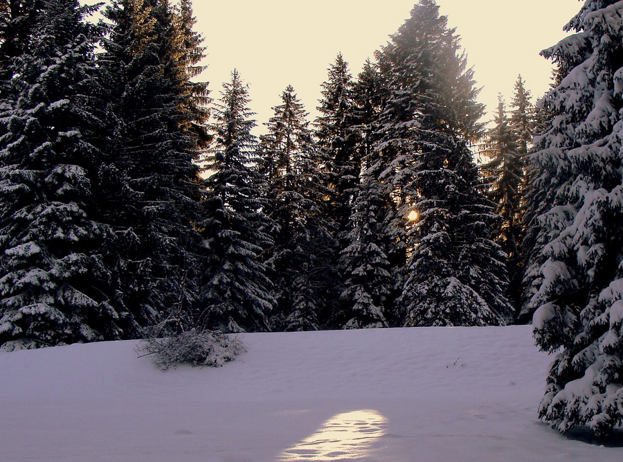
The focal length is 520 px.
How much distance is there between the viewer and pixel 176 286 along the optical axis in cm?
2309

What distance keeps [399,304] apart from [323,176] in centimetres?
919

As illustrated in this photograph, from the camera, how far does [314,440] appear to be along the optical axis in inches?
251

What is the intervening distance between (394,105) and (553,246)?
808 inches

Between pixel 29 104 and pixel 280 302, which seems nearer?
pixel 29 104

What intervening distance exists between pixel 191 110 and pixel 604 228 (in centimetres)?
2897

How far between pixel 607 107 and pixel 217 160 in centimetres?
2251

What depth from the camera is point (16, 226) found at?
778 inches

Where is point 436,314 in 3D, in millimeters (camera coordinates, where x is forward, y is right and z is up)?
(22024, 5472, -3671)

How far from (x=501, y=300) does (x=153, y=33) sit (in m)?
22.9

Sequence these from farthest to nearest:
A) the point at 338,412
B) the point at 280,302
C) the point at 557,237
the point at 280,302 → the point at 338,412 → the point at 557,237

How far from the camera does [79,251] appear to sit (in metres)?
20.3

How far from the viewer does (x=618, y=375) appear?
584 centimetres

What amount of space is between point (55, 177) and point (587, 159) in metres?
18.4

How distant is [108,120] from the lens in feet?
76.5

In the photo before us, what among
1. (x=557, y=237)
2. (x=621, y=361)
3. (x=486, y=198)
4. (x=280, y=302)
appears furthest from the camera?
(x=280, y=302)

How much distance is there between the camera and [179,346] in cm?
1431

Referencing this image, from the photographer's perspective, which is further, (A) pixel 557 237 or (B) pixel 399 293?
(B) pixel 399 293

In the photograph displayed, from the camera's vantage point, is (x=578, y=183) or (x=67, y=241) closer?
(x=578, y=183)

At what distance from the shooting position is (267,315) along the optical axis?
2769 centimetres

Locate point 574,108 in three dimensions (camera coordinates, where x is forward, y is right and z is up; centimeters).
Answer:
(680, 355, 165)

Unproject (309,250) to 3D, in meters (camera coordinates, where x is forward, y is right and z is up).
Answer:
(28.80, -0.01, -1.12)

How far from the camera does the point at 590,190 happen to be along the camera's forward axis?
6547 millimetres
